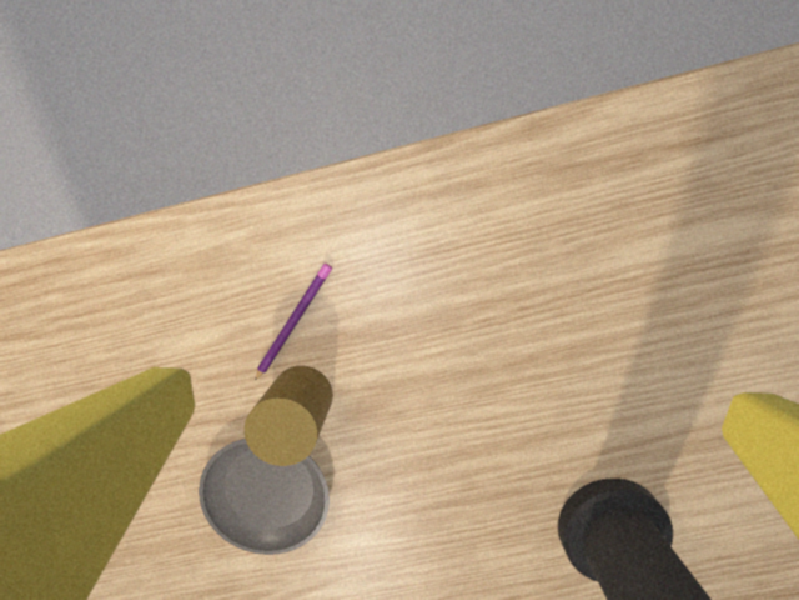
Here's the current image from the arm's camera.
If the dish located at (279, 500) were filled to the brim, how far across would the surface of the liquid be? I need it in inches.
4.0
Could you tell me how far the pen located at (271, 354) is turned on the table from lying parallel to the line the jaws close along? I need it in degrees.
58
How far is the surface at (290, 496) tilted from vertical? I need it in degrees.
90
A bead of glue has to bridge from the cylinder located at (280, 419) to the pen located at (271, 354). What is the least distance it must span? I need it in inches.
0.4
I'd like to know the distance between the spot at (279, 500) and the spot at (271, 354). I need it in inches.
5.3
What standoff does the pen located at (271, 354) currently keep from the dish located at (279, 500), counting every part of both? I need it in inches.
1.8
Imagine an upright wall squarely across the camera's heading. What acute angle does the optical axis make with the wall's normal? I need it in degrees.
78
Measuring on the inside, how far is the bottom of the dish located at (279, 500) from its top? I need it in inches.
0.5
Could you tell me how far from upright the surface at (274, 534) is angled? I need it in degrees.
55
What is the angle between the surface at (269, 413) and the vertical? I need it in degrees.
90
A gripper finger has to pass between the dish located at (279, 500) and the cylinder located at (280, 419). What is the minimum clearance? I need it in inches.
0.4
